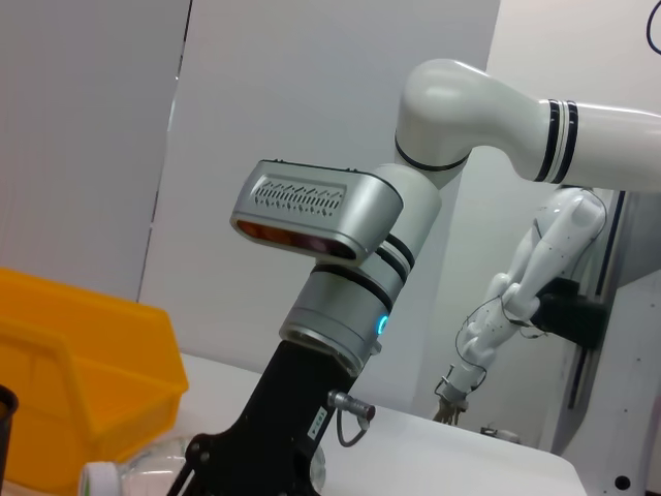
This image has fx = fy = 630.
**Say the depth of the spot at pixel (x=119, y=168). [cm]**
79.9 cm

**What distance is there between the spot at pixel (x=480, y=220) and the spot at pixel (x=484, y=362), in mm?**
816 mm

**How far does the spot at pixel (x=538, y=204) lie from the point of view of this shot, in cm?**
262.5 cm

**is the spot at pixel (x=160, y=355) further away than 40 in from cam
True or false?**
False

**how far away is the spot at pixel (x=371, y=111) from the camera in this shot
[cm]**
81.6 cm

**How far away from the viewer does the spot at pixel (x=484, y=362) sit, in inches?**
76.3 in

